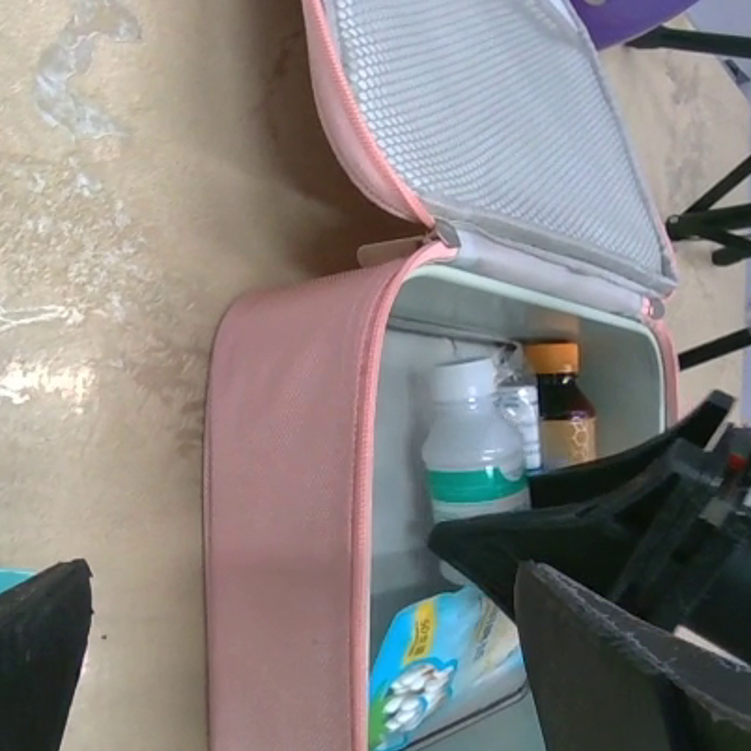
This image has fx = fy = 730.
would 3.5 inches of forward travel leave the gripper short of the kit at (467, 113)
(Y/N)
Y.
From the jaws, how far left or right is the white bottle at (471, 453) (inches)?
right 2.7
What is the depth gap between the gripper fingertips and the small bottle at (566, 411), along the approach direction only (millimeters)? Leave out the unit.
198
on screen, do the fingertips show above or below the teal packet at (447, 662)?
Above.
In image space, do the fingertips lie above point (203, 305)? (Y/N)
N.
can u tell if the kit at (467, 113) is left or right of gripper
right
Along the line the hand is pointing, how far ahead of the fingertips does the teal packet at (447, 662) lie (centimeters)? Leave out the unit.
7.5
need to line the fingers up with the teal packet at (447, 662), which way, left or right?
right
